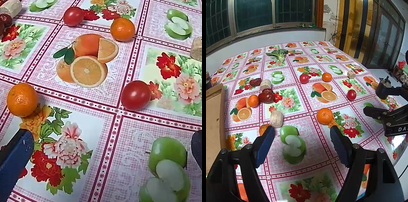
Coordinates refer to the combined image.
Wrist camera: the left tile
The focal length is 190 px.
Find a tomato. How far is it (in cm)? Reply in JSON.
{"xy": [135, 95], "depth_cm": 19.0}
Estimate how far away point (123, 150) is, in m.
0.18
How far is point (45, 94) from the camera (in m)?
0.21
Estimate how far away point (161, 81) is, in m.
0.23
